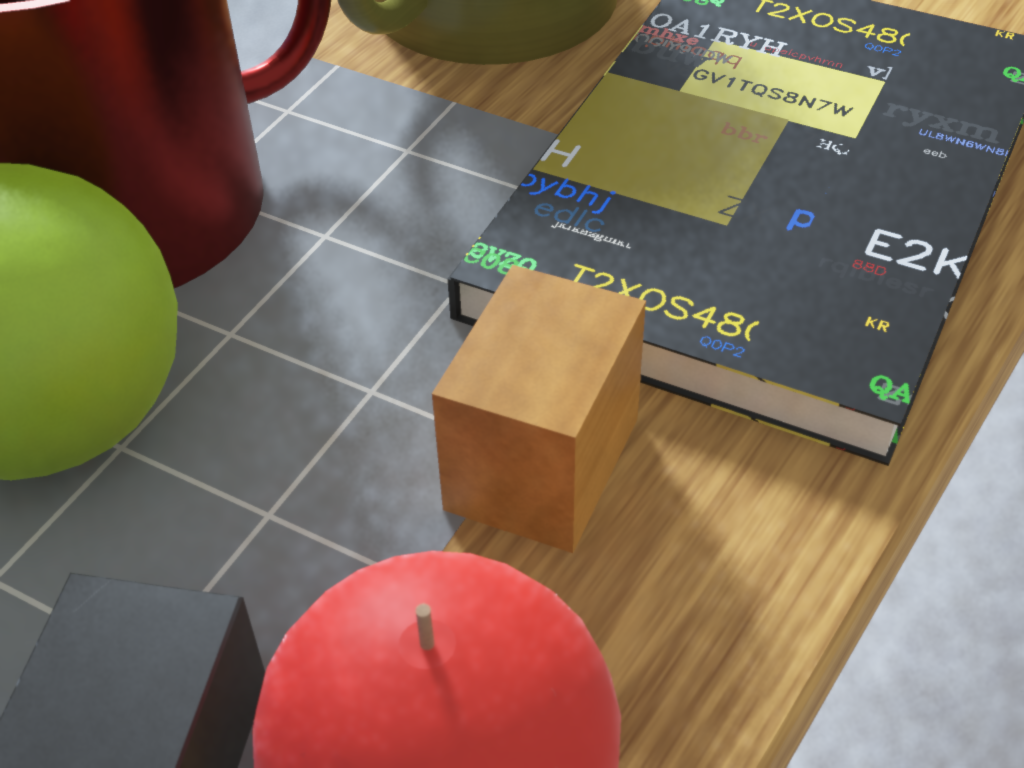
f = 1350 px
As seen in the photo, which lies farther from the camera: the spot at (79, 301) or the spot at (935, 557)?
spot at (935, 557)
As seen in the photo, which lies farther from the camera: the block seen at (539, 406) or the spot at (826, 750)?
spot at (826, 750)
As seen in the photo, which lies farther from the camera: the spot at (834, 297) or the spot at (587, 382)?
spot at (834, 297)
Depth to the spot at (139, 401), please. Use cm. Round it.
31
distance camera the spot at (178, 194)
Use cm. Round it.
36
